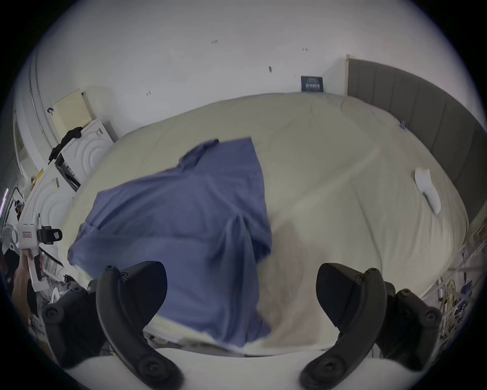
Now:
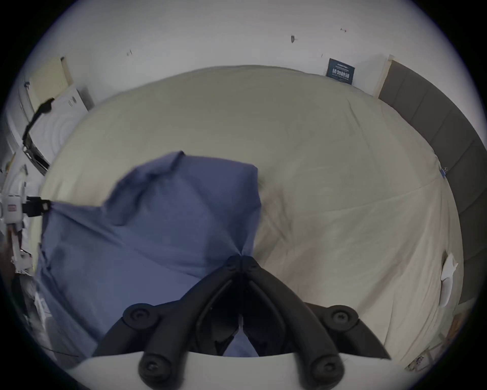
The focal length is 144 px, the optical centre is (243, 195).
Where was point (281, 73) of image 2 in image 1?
[266, 101]
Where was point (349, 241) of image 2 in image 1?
[301, 163]
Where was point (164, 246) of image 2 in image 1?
[224, 173]
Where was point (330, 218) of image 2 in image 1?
[290, 157]
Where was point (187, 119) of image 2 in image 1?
[218, 135]
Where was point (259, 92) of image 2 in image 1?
[253, 117]
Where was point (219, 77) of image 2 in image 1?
[226, 110]
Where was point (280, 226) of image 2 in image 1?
[269, 161]
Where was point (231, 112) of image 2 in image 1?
[241, 129]
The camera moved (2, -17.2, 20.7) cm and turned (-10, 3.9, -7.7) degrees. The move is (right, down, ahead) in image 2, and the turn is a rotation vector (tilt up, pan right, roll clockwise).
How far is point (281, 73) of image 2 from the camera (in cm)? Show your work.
In image 1: (266, 101)
Lens distortion: too large to triangulate
Depth ≈ 42.5 cm
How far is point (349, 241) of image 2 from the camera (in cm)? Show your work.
In image 1: (301, 163)
Lens distortion: too large to triangulate
Depth ≈ 12.6 cm
